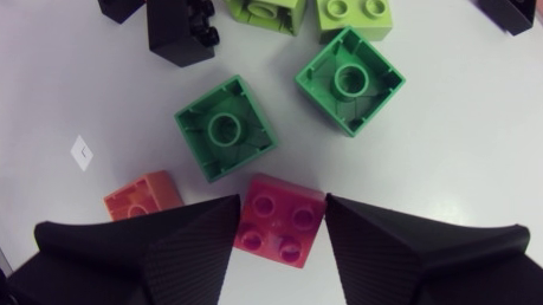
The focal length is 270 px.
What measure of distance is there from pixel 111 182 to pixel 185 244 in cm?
9.4

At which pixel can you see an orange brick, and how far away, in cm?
(144, 194), 11.3 cm

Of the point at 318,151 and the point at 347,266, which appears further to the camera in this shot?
the point at 318,151

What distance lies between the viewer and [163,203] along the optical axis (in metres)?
0.11

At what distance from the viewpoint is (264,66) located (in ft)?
0.40

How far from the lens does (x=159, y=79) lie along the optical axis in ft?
0.42

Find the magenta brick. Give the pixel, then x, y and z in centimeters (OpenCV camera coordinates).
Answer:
(279, 222), at (0.3, 2.8, 10.5)

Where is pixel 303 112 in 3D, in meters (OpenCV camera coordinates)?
(0.014, -0.018, 0.120)

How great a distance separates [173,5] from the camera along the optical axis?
0.09m

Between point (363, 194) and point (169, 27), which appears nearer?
point (169, 27)

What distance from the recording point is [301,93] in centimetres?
11.9

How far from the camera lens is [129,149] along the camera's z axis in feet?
0.43

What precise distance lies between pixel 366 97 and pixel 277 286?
102mm

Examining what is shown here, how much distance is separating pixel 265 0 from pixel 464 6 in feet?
0.37

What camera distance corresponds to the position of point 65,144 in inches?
5.49

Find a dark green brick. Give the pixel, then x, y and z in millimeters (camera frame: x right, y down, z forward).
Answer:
(224, 128), at (-20, -10, 111)

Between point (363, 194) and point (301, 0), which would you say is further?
point (363, 194)

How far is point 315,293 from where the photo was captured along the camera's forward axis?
0.12m

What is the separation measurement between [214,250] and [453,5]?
16.7 centimetres

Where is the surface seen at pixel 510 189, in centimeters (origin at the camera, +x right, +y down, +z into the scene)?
(13.6, 2.5, 10.8)
